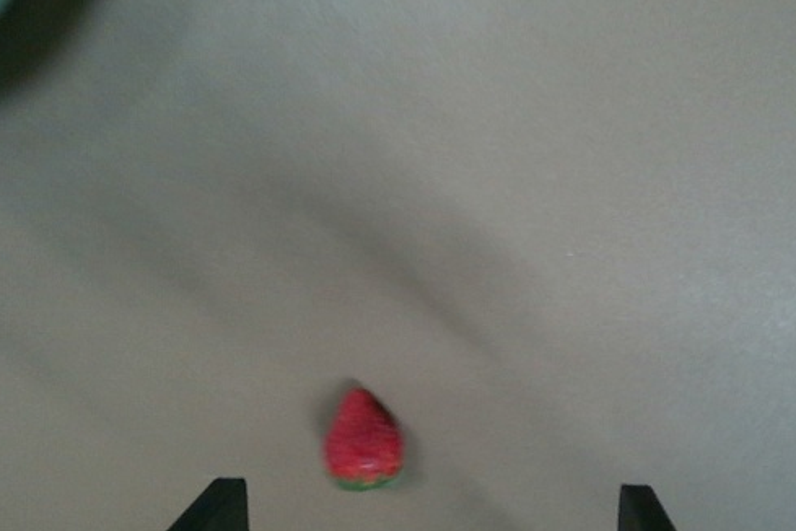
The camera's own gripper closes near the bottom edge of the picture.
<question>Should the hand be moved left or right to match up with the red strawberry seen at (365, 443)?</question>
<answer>Left.</answer>
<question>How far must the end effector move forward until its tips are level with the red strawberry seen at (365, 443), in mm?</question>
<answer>71mm.</answer>
